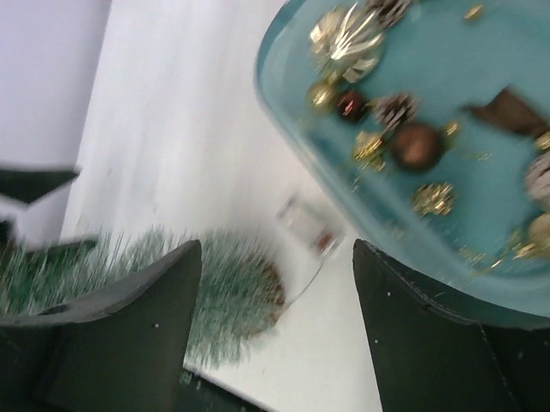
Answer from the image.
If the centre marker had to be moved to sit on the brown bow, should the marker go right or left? Right
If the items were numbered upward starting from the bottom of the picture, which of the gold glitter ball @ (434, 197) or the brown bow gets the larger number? The brown bow
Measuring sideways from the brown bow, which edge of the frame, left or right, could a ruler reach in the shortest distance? Right
